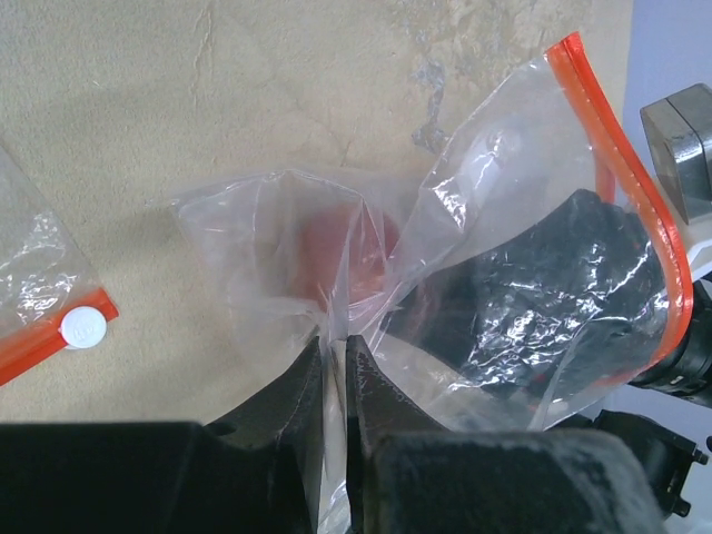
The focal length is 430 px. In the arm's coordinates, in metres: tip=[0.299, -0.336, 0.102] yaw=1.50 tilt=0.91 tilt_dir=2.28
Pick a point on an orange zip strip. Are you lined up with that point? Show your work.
Orange zip strip: at (28, 347)
Going straight down, the gripper lands at: (222, 289)
Gap right in the picture: about -0.079 m
Gap up in the picture: about -0.002 m
Picture right, in the arm's axes = (cos(yaw), sin(yaw)) = (cos(1.50), sin(1.50)) = (0.071, 0.997)
Picture up, in the arm's axes = (-sin(yaw), cos(yaw)) = (-0.997, 0.071)
Move = gap right * picture right + gap up * picture up = -0.079 * (0.071, 0.997) + (-0.002) * (-0.997, 0.071) = (-0.004, -0.079) m
Target = tip + move = (0.299, -0.336) + (-0.004, -0.079) = (0.295, -0.415) m
Length of the move = sqrt((-0.004)^2 + (-0.079)^2) = 0.079 m
Lined up (within 0.02 m)? 0.079 >= 0.02, so no
